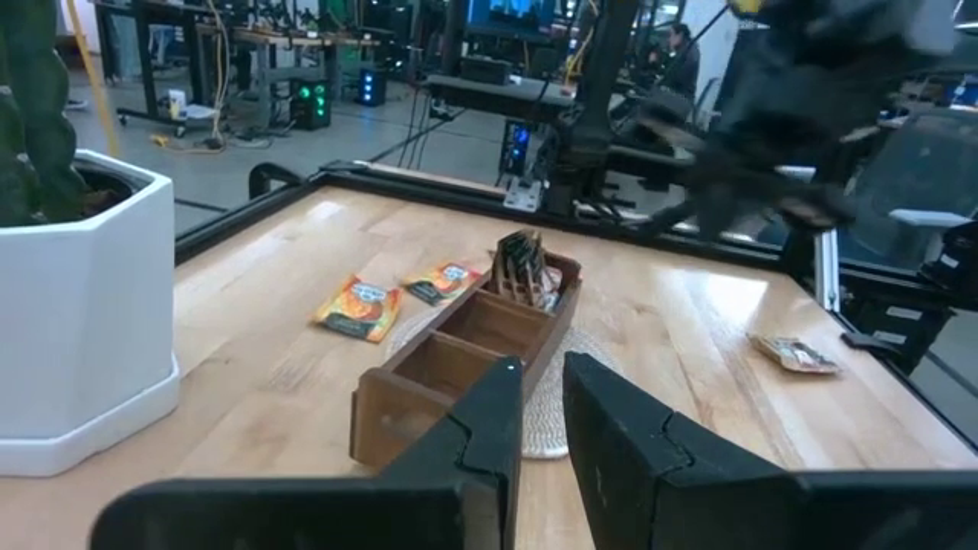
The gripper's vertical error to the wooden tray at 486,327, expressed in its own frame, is 11.3 cm down.
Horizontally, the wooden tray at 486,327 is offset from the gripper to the left.
